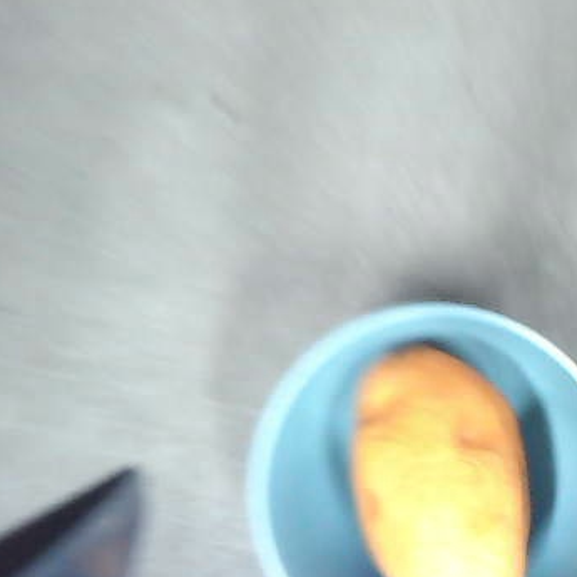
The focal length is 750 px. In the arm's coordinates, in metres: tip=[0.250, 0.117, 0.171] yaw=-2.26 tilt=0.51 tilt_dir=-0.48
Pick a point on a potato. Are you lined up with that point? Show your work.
Potato: pixel (442, 487)
Going straight down, the gripper lands at: (418, 463)
Offset right in the image ≈ 0.007 m
Offset up in the image ≈ -0.007 m
Image right, in the arm's axes = (cos(yaw), sin(yaw)) = (cos(-2.26), sin(-2.26)) = (-0.636, -0.772)
Image up, in the arm's axes = (-sin(yaw), cos(yaw)) = (0.772, -0.636)
Move = offset right * image right + offset up * image up = 0.007 * (-0.636, -0.772) + (-0.007) * (0.772, -0.636) = (-0.010, -0.001) m
New position = tip + move = (0.250, 0.117) + (-0.010, -0.001) = (0.240, 0.116) m
Length of the move = sqrt((-0.010)^2 + (-0.001)^2) = 0.010 m
Lined up (within 0.02 m)? 0.010 < 0.02, so yes
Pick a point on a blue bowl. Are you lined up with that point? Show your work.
Blue bowl: pixel (310, 561)
Going straight down, the gripper lands at: (418, 463)
Offset right in the image ≈ -0.039 m
Offset up in the image ≈ -0.035 m
Image right, in the arm's axes = (cos(yaw), sin(yaw)) = (cos(-2.26), sin(-2.26)) = (-0.636, -0.772)
Image up, in the arm's axes = (-sin(yaw), cos(yaw)) = (0.772, -0.636)
Move = offset right * image right + offset up * image up = -0.039 * (-0.636, -0.772) + (-0.035) * (0.772, -0.636) = (-0.002, 0.052) m
New position = tip + move = (0.250, 0.117) + (-0.002, 0.052) = (0.248, 0.169) m
Length of the move = sqrt((-0.002)^2 + 0.052^2) = 0.052 m
Lined up (within 0.02 m)? 0.052 >= 0.02, so no
